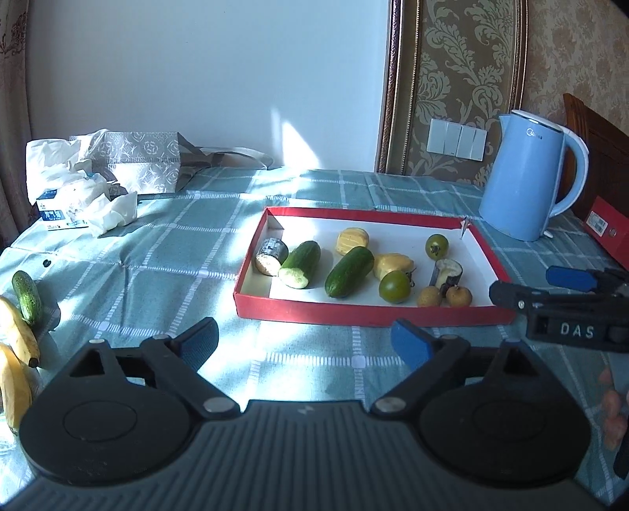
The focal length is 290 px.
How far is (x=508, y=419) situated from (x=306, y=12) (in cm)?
80.8

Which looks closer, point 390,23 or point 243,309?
point 243,309

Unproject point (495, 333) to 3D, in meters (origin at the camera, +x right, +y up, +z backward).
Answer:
(0.217, -0.095, -0.271)

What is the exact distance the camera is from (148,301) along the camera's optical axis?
11.47 inches

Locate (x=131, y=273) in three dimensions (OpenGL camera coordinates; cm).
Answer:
(-22.7, -3.1, -33.4)

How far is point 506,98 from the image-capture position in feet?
1.881

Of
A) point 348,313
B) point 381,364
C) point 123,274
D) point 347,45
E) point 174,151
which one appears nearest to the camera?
point 381,364

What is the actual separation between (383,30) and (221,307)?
2.278ft

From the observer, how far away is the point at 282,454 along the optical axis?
4.3cm

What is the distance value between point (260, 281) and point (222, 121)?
1.949 feet

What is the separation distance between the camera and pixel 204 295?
12.14 inches

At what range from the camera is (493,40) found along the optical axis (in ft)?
1.605

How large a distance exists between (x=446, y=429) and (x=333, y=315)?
22.6cm

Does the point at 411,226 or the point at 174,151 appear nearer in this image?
the point at 411,226

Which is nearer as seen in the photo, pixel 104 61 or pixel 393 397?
pixel 393 397

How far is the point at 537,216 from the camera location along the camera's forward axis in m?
0.420

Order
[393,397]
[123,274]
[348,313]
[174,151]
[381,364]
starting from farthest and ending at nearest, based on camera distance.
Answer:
[174,151] > [123,274] > [348,313] > [381,364] > [393,397]

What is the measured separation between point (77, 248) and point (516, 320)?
63.5 centimetres

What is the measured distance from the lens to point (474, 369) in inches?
3.03

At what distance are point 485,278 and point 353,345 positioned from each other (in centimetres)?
22.0

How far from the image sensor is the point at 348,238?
369mm

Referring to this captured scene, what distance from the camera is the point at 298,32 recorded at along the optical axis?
588 millimetres

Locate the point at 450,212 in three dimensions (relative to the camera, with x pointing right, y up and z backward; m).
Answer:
(0.282, 0.072, -0.514)
